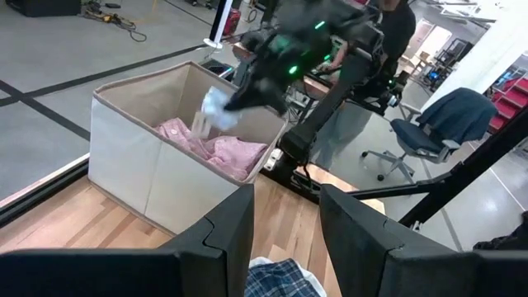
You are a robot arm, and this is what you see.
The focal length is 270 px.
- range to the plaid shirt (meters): 0.5
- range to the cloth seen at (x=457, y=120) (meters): 2.8
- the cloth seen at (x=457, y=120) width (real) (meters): 0.6
